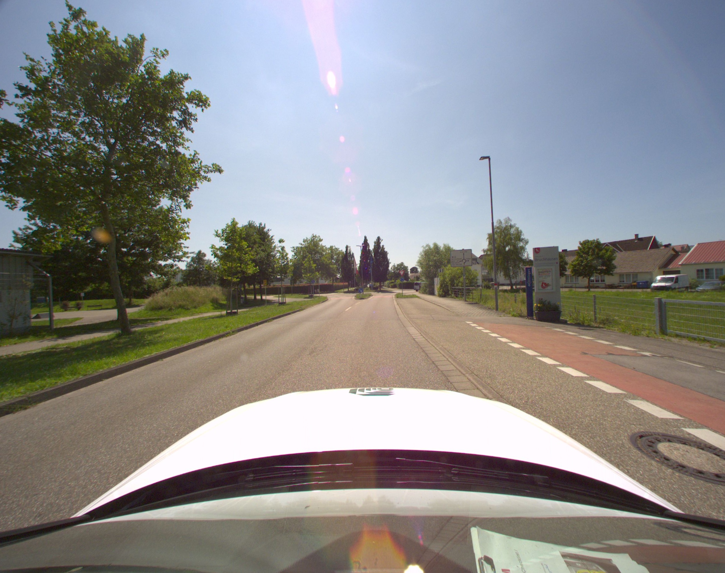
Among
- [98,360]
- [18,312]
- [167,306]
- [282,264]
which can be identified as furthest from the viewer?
[282,264]

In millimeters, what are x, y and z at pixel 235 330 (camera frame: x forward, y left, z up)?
(10058, 4881, -1672)

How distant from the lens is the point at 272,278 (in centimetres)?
3845

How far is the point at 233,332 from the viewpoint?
9.90m

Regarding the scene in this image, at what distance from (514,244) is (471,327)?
49345 mm

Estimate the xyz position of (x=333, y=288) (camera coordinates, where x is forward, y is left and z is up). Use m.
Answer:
(75.42, 9.57, -1.08)

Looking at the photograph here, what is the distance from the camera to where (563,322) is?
11.5 m

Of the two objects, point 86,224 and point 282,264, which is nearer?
point 86,224

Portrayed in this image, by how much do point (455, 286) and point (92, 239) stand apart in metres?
28.9

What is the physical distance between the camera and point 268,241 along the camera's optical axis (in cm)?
4246

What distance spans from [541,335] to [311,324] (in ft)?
26.5

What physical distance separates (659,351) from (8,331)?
1028 inches

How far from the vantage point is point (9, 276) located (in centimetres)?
1383

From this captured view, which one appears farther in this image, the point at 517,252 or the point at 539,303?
the point at 517,252

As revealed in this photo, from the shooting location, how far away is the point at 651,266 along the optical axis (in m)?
44.8

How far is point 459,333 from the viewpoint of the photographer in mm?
8399

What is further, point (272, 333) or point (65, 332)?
point (65, 332)

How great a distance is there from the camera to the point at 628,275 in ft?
155

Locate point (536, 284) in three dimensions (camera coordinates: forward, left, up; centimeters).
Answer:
(1209, -752, 3)

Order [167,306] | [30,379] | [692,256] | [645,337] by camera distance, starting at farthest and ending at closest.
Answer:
[692,256] → [167,306] → [645,337] → [30,379]

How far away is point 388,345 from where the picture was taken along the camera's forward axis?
6.87 meters

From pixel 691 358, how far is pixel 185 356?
1141 cm

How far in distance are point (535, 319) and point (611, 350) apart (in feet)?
19.1
